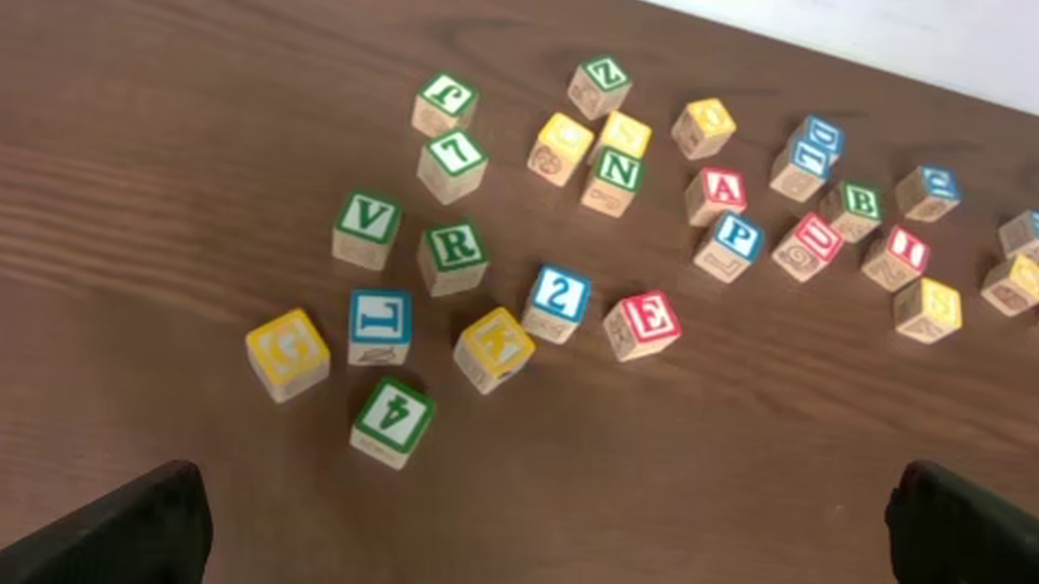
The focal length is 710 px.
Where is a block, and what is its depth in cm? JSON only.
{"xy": [288, 354], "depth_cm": 34.2}
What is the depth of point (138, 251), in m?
0.376
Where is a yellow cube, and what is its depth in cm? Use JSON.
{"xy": [497, 343], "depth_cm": 37.5}
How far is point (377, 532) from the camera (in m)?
0.342
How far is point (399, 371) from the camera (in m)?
0.384
